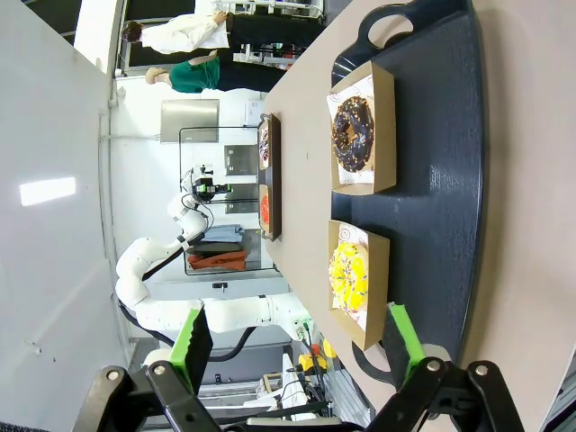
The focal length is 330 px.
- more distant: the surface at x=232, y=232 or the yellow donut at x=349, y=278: The surface at x=232, y=232
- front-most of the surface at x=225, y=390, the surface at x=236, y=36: The surface at x=236, y=36
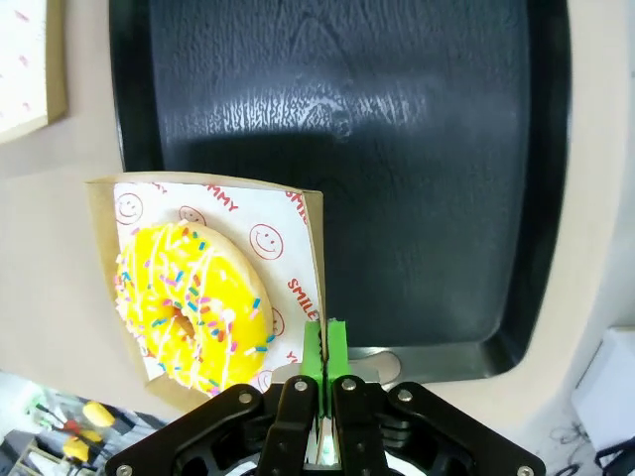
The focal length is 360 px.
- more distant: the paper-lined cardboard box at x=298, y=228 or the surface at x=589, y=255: The surface at x=589, y=255
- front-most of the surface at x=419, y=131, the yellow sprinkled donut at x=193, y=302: The yellow sprinkled donut at x=193, y=302
